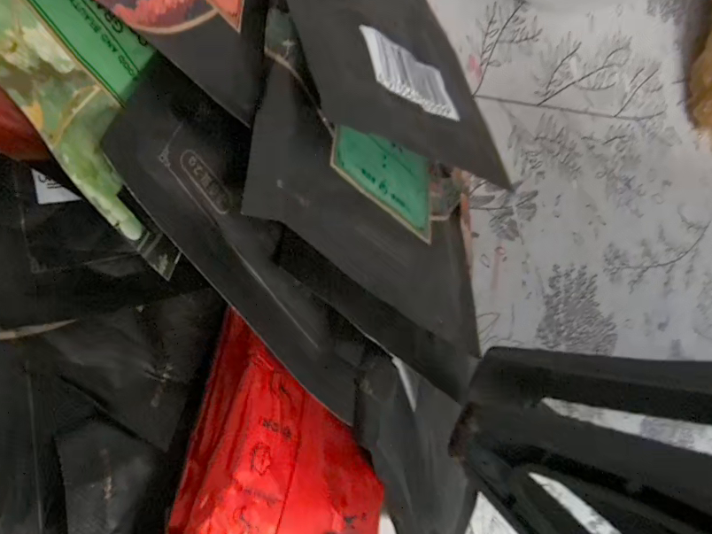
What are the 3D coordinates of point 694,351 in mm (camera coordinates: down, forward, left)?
(37, 360, -159)

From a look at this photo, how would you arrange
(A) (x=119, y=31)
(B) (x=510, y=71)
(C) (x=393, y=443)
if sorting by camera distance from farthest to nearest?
(B) (x=510, y=71)
(C) (x=393, y=443)
(A) (x=119, y=31)

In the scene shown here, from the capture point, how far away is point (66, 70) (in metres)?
0.095

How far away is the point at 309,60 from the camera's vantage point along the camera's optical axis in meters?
0.142

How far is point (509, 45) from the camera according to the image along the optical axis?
0.250m

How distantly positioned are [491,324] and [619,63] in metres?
0.153

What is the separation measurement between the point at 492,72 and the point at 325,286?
0.143 m

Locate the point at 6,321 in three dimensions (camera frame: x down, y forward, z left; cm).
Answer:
(0.9, 9.3, 6.0)

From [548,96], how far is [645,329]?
0.382 feet

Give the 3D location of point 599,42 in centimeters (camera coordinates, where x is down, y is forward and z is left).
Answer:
(-9.4, 30.3, -10.2)

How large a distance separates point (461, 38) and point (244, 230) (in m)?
0.141

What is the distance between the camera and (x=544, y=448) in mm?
157

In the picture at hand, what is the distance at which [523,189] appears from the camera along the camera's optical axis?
25.4 cm

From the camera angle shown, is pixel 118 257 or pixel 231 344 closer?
pixel 118 257

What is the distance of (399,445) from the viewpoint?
0.498 feet

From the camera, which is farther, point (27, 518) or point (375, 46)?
point (375, 46)

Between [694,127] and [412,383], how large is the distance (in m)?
0.286

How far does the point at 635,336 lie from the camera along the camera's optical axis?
316 mm

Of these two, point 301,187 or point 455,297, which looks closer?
point 301,187

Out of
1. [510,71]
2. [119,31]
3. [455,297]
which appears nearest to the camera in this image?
[119,31]

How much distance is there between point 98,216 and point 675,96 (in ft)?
1.087

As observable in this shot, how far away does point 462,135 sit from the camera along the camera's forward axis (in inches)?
7.29

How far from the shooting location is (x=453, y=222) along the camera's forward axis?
0.178 metres
